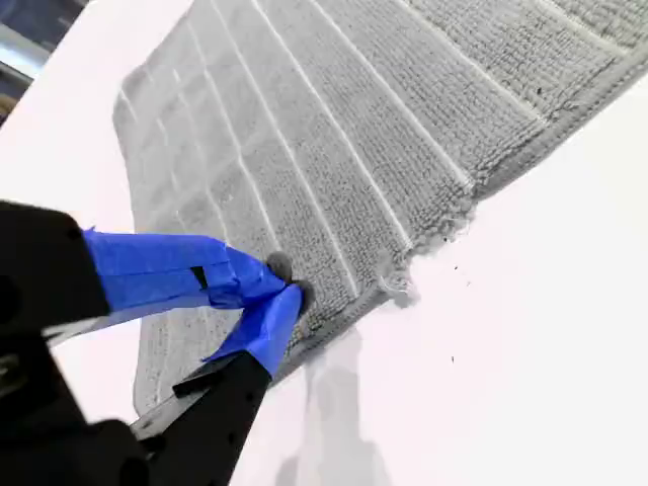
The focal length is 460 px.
[request] Guess how far the towel located at (x=354, y=133) is from the lens. Answer in mm. Answer in JSON.
[reply] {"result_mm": 174}
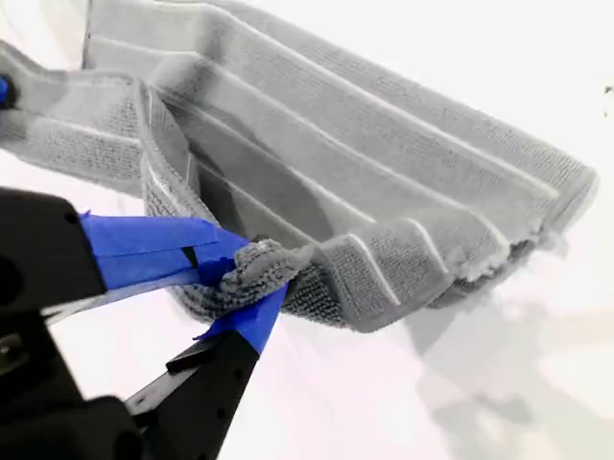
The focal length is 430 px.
[request] Guess how far the towel located at (x=365, y=172) is from the lens. Answer in mm. Answer in JSON.
[reply] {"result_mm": 203}
